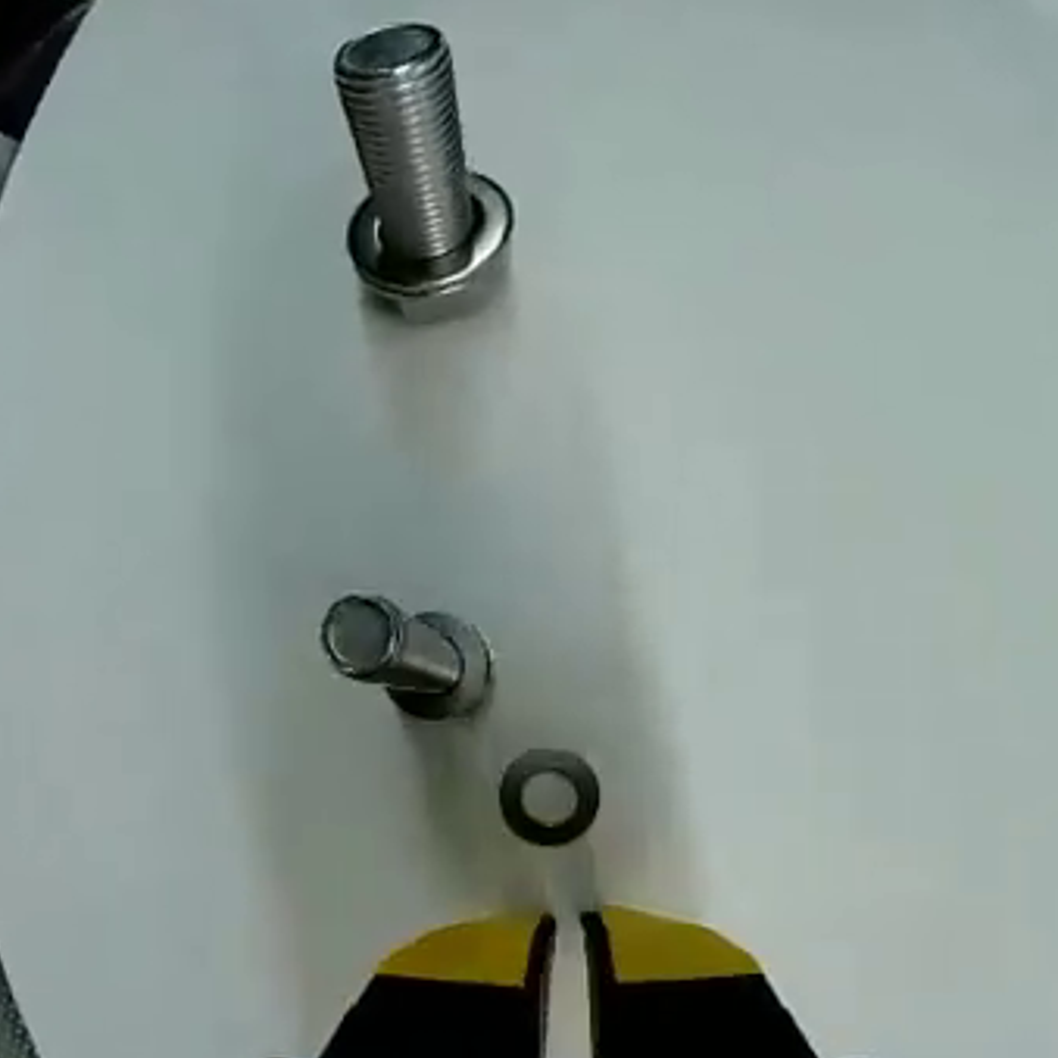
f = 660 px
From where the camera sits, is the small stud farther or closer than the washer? Closer.
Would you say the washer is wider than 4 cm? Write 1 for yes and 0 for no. 0
